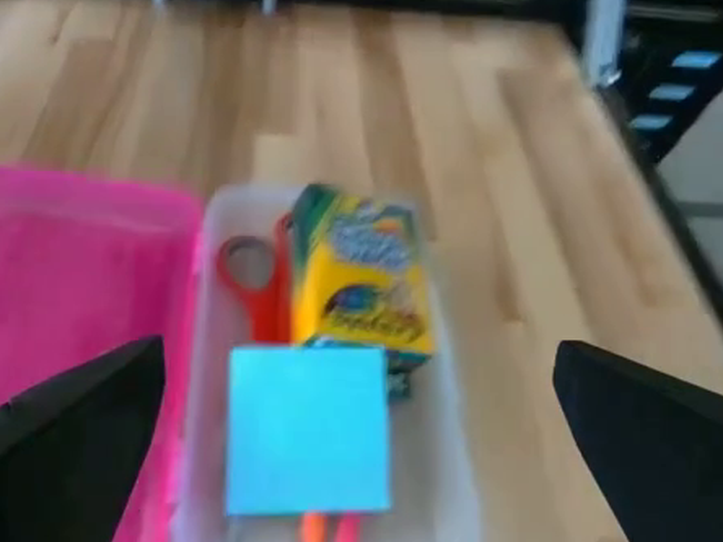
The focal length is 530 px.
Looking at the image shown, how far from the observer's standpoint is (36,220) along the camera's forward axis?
0.32 m

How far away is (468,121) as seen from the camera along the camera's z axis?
18.11 inches

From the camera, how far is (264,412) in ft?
0.81

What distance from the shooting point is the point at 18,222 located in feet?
1.05

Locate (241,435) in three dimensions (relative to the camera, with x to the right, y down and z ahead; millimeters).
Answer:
(-56, 77, 243)

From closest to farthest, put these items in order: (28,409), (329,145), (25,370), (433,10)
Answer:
(28,409) → (25,370) → (329,145) → (433,10)

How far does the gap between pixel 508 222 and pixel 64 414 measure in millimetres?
364

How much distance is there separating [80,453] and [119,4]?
535mm

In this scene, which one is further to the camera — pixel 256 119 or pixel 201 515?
pixel 256 119

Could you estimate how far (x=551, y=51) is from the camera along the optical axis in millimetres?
551

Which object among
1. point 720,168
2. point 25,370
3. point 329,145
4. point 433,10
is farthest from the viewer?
point 720,168

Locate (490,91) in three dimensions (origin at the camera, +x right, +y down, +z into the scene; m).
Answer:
(0.117, -0.164, 0.492)

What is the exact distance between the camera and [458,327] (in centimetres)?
33.5

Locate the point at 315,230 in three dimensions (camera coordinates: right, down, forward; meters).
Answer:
(-0.026, -0.023, 0.293)

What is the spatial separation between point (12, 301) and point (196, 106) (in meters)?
0.21

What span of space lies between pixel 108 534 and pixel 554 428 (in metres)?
0.27

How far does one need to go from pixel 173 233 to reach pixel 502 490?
24.8 centimetres

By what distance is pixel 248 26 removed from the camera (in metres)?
0.50

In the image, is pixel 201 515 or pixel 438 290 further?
pixel 438 290

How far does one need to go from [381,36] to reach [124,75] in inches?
9.70

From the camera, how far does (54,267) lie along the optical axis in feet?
1.01

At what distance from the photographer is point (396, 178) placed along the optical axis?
0.41m
